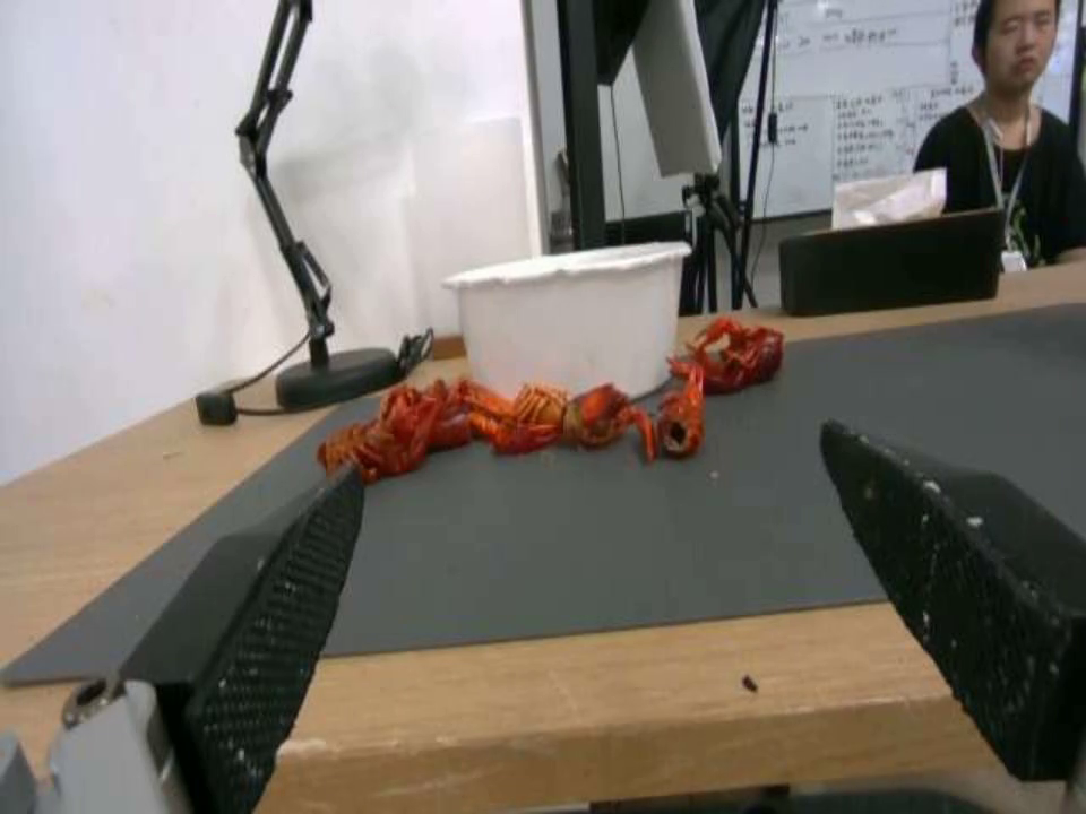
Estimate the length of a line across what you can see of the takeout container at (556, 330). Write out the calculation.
Physical size ≈ 17.6 cm
Edges: (465, 341), (676, 316)
Apparent size = √((676 - 465)² + (341 - 316)²) = 212 px
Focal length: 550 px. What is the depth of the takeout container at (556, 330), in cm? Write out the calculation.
Depth = focal length × physical size / apparent size = 550 × 17.6 / 212 = 45.7 cm
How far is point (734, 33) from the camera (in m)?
1.26
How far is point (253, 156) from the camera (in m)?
0.69
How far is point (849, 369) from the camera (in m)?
0.46
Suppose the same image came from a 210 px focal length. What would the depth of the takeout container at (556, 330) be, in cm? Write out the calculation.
Depth = focal length × physical size / apparent size = 210 × 17.6 / 212 = 17.4 cm
